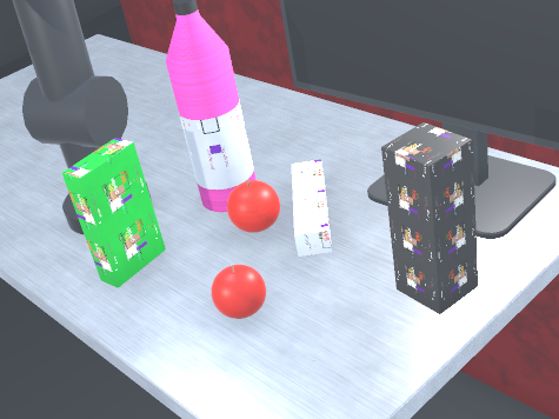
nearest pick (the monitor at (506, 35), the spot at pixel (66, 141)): monitor at (506, 35)
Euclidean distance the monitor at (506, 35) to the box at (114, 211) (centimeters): 53.1
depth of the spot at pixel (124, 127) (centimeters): 118.1
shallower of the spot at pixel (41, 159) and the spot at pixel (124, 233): spot at pixel (124, 233)
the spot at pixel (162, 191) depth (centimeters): 128.8
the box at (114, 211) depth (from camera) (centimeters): 105.6
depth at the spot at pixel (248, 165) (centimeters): 119.4
